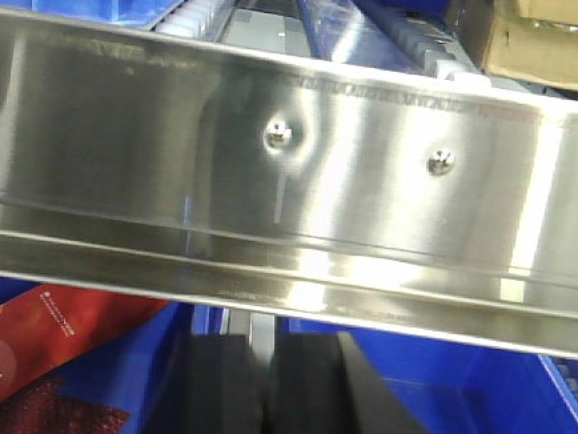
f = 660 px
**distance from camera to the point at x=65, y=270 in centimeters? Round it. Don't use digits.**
Twenty-five centimetres.

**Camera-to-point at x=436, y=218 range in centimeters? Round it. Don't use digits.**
Twenty-four centimetres.

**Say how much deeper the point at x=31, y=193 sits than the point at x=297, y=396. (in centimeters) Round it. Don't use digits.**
Thirteen centimetres.

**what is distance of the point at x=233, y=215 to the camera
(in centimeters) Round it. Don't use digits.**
Twenty-four centimetres.

